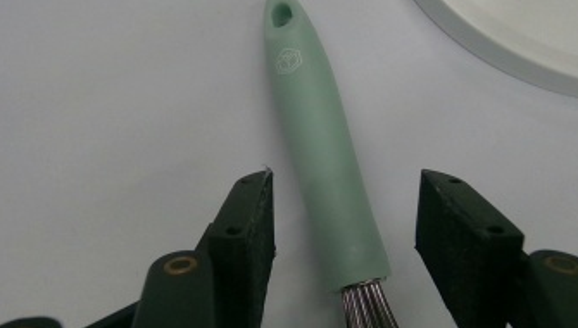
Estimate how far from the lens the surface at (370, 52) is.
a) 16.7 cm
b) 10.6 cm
a)

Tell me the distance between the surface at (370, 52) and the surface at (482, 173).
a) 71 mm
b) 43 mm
a)

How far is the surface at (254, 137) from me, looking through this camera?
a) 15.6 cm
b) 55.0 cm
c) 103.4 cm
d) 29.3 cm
a)

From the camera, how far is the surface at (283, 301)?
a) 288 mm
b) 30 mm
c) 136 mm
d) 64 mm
c)

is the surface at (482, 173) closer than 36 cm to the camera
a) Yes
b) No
a)

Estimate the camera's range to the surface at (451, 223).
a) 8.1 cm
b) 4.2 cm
a)

